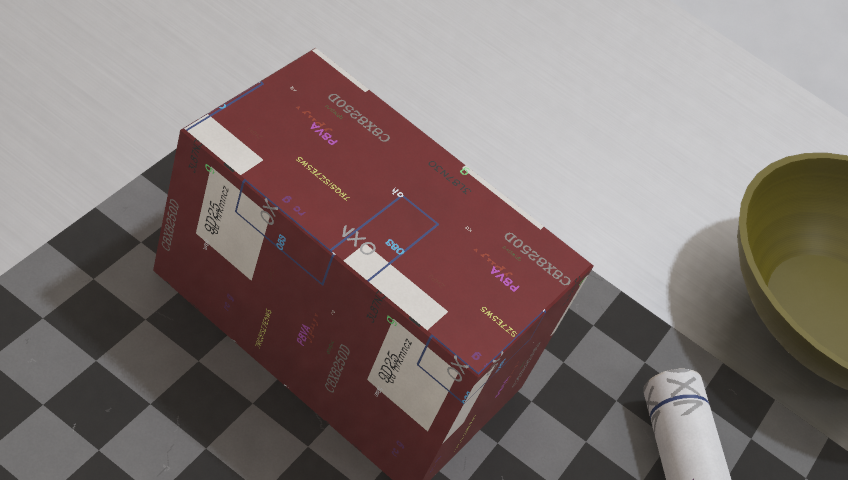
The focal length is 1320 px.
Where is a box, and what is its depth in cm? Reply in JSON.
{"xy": [362, 263], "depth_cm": 38.5}
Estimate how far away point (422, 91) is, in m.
0.548
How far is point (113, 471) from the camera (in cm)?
40.2
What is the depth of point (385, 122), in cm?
42.5
